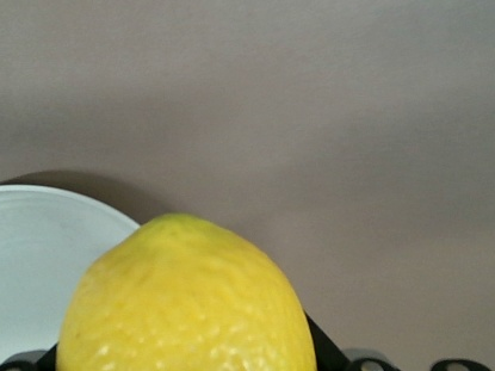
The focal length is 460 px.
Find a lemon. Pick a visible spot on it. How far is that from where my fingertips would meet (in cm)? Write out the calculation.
Where the fingertips would meet: at (201, 313), depth ≈ 16.4 cm
Lemon: at (185, 334), depth ≈ 10.9 cm
Ahead = object depth - fingertip depth = 10.9 - 16.4 = -5.5 cm
Right of the fingertips ≈ 0.0 cm
Down from the fingertips ≈ -1.5 cm
Distance = √(ahead² + right² + down²) = √((-5.5)² + 0.0² + (-1.5)²) = 5.7 cm
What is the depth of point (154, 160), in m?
0.262
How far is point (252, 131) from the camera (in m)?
0.262
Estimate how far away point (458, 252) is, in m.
0.289
